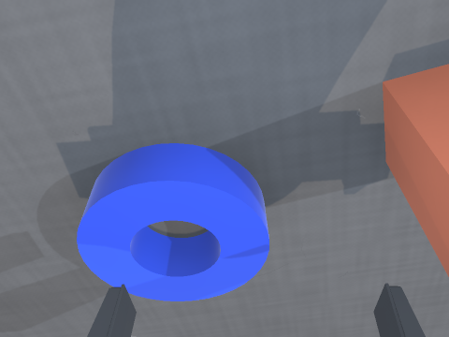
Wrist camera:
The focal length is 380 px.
- does the gripper's pointing line pass within 2 cm of pixel (x=325, y=241)
[A] No [B] Yes
- [A]
- Tool tip moves 1 cm along its heading. Still short of the roll of tape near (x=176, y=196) afterwards?
[A] Yes [B] No
- [A]
- What is the distance that the fingertips are from pixel (x=243, y=308)?
[A] 9 cm [B] 21 cm [C] 14 cm
- [A]
- Left or right of the claw is the roll of tape?
[A] right [B] left
- [B]
- How far must the jaws travel forward to reach the level of pixel (x=325, y=241)?
[A] 18 cm [B] 9 cm [C] 2 cm [D] 4 cm
- [D]
